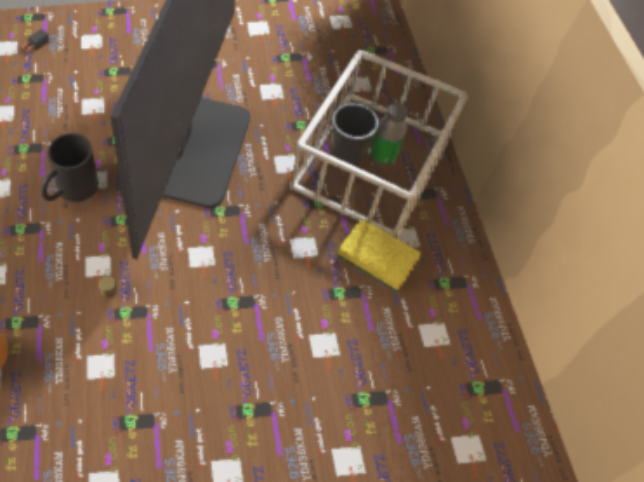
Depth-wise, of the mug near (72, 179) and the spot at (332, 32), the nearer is the mug near (72, 179).
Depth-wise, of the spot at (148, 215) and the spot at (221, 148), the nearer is the spot at (148, 215).
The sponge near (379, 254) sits 4 ft from the camera.
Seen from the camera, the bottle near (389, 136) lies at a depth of 4 ft.
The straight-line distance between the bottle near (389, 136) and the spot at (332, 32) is 1 ft.
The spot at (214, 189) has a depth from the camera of 4 ft.
